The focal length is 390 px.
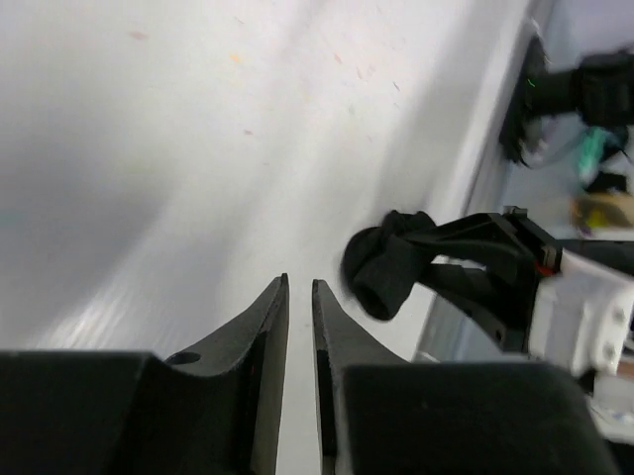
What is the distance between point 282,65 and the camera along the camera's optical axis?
25.5cm

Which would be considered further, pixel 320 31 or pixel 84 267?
pixel 320 31

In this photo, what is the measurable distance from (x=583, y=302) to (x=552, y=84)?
0.467 metres

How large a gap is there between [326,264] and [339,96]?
128mm

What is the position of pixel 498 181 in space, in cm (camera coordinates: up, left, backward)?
(7.9, -24.8, -52.1)

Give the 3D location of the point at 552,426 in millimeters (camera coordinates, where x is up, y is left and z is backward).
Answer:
(-15, -19, -30)

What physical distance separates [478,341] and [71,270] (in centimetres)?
47.4

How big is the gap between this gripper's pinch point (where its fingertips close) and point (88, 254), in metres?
0.107

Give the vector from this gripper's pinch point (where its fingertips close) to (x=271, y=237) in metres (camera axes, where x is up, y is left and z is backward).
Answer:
(0.019, 0.023, -0.110)

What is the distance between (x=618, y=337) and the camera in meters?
0.185

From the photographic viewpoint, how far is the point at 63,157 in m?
0.172

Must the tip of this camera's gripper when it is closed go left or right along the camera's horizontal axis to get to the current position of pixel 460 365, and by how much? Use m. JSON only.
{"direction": "right", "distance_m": 0.019}

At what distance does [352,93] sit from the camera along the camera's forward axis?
0.304m

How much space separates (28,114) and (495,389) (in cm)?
19.9

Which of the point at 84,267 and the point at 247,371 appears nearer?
the point at 247,371

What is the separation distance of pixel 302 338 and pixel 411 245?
0.367 ft

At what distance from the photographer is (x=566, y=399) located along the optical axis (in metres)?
0.032

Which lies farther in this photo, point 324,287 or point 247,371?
point 324,287

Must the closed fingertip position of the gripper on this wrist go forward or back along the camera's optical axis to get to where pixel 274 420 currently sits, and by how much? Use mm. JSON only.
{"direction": "back", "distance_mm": 38}

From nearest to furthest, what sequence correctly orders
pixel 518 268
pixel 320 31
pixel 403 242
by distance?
pixel 518 268
pixel 320 31
pixel 403 242

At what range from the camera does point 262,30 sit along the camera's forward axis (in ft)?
0.792

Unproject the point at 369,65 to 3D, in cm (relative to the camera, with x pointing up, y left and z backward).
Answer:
(14.3, -4.5, -31.7)

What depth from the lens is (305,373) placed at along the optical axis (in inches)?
11.43

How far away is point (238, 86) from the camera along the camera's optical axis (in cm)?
23.2

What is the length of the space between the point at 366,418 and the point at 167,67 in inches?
8.52

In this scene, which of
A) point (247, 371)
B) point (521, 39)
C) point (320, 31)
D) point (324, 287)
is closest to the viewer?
point (247, 371)

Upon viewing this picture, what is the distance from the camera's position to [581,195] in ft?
2.718
